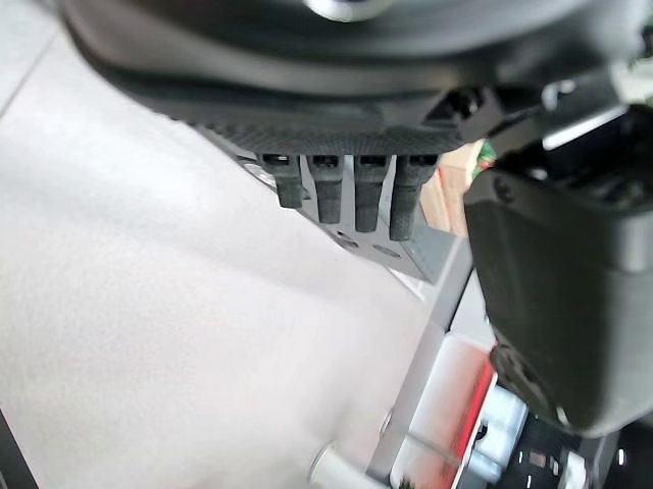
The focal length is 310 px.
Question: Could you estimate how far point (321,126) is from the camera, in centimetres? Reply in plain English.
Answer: In this image, the depth of point (321,126) is roughly 6.6 centimetres.

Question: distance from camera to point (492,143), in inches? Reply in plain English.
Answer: From where the picture was taken, point (492,143) is about 2.5 inches away.

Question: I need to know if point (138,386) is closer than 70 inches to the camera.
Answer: Yes.

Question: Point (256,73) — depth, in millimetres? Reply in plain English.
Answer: Point (256,73) sits 53 millimetres from the camera.

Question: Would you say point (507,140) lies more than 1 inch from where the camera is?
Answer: Yes.

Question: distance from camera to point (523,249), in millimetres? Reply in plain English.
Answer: The distance between the lens and point (523,249) is 67 millimetres.

